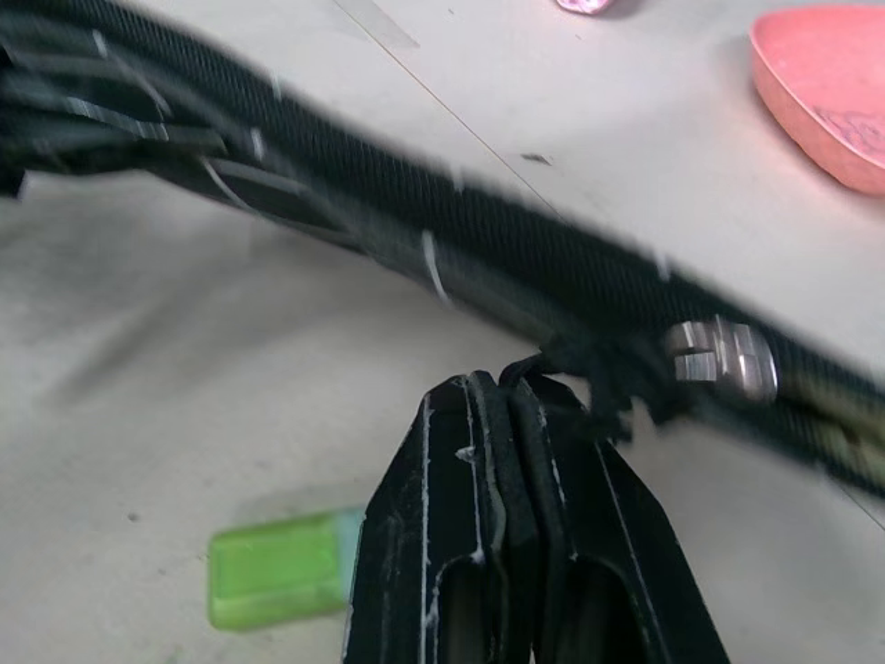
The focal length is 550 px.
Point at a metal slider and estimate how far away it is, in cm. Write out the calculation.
Pixel: (719, 354)
Edges: (665, 339), (776, 368)
Apparent size = sqrt((776 - 665)^2 + (368 - 339)^2) = 115 px
Physical size ≈ 1.4 cm
Depth = focal length * physical size / apparent size = 550 * 1.4 / 115 = 6.7 cm
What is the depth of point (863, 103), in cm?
29.0
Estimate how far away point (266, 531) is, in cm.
15.5
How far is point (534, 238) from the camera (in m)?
0.078
